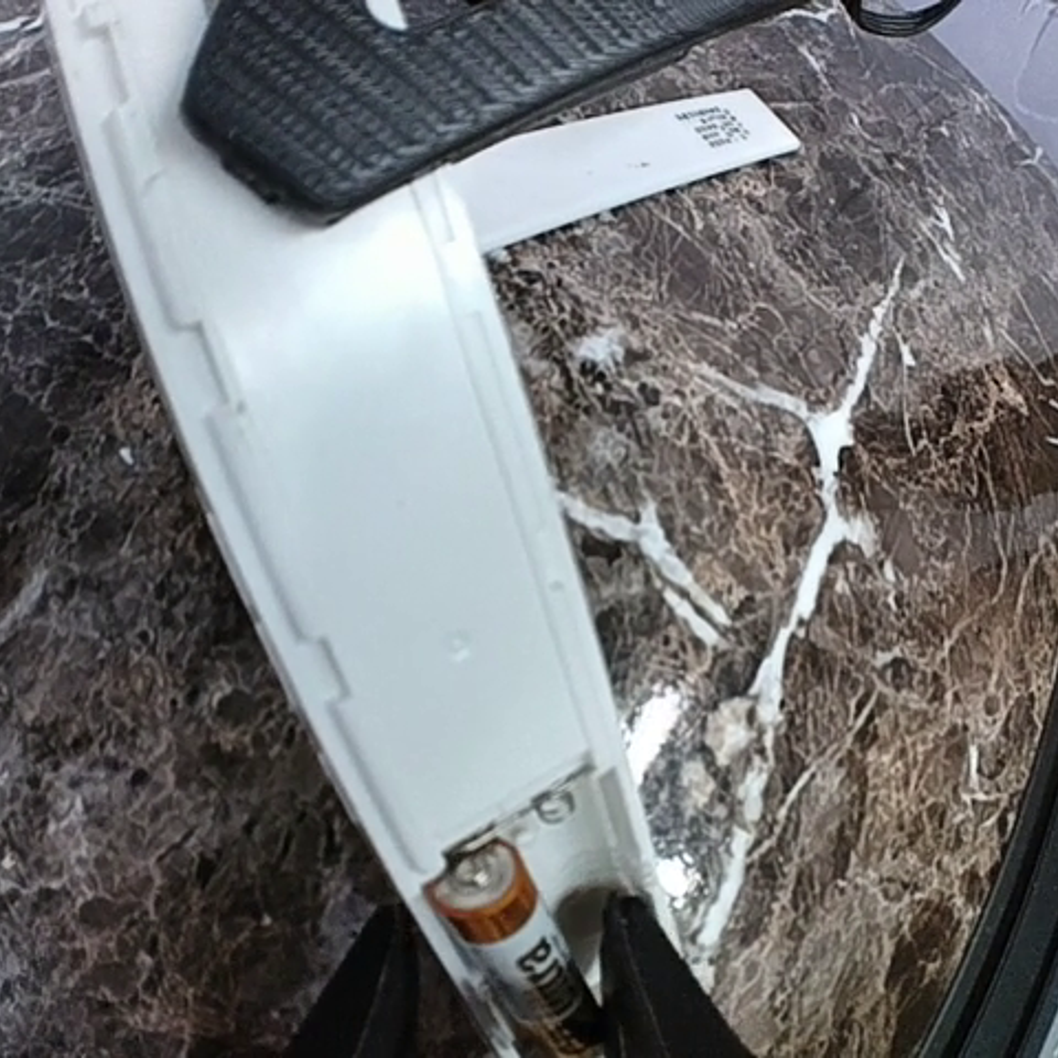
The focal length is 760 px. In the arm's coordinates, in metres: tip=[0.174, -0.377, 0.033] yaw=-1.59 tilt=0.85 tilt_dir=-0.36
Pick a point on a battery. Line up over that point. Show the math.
Battery: at (490, 902)
Where the gripper would land: (511, 932)
Gap right in the picture ≈ -0.012 m
Gap up in the picture ≈ 0.007 m
Picture right, in the arm's axes = (cos(yaw), sin(yaw)) = (cos(-1.59), sin(-1.59)) = (-0.019, -1.000)
Picture up, in the arm's axes = (-sin(yaw), cos(yaw)) = (1.000, -0.019)
Move = gap right * picture right + gap up * picture up = -0.012 * (-0.019, -1.000) + 0.007 * (1.000, -0.019) = (0.007, 0.012) m
Target = tip + move = (0.174, -0.377) + (0.007, 0.012) = (0.181, -0.365) m
Distance to move = sqrt(0.007^2 + 0.012^2) = 0.014 m
Lined up to begin with (within 0.02 m)? 0.014 < 0.02, so yes
